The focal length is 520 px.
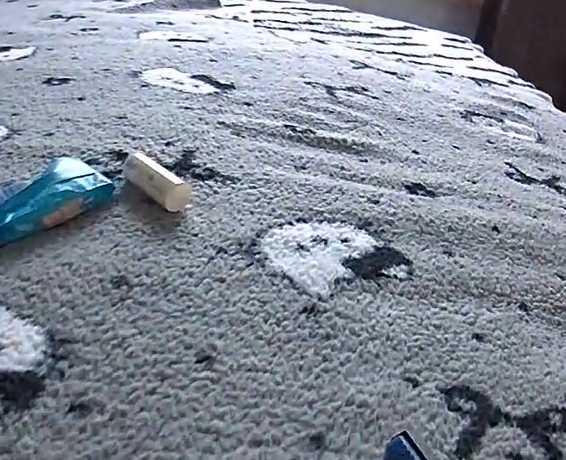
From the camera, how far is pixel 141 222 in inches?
12.09

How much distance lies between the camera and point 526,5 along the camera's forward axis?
1389 millimetres

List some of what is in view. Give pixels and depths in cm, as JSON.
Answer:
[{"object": "teal wrapper", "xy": [42, 209], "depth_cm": 27.7}, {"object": "small white tube", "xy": [157, 182], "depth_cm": 31.9}]

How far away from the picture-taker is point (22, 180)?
1.065 ft

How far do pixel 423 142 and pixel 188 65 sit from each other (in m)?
0.271

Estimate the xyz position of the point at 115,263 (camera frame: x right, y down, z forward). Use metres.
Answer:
(-0.090, 0.018, 0.268)

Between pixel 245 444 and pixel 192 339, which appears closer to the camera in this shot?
pixel 245 444

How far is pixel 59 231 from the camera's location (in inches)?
11.23

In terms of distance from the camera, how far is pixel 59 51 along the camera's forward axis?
1.875 ft

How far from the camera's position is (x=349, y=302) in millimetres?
281

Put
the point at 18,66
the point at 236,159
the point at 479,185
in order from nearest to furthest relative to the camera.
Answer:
the point at 236,159 < the point at 479,185 < the point at 18,66

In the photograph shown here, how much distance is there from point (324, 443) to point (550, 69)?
64.89 inches

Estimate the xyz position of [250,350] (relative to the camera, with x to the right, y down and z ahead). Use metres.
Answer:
(-0.015, 0.056, 0.238)

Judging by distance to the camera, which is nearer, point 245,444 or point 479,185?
point 245,444

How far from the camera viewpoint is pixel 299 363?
237 millimetres

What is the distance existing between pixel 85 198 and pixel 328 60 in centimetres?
47.3

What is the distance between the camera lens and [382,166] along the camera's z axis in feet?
1.437

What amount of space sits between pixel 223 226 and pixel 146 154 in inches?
4.06
